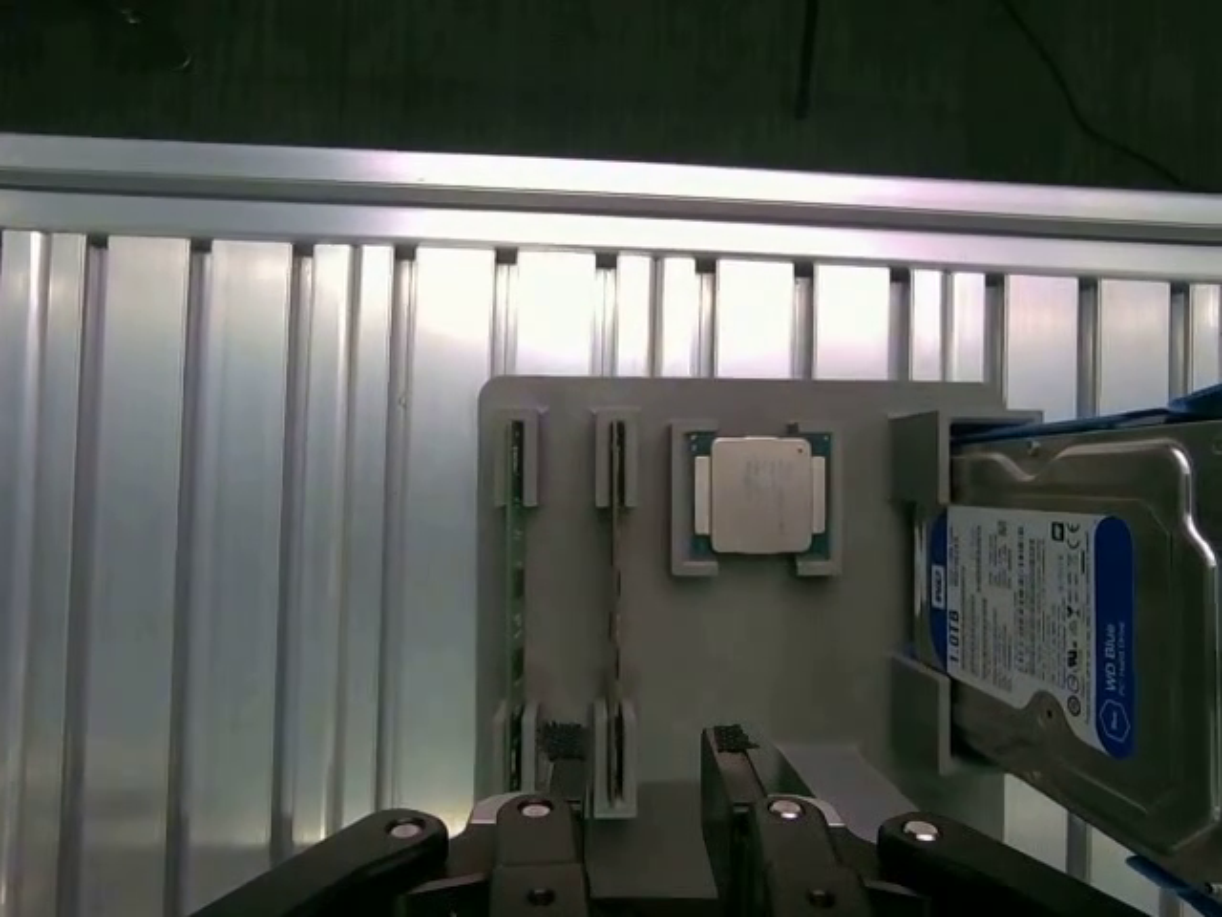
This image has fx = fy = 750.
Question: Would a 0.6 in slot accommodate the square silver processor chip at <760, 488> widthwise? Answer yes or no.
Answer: no

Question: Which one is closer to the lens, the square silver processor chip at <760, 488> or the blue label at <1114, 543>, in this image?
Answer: the blue label

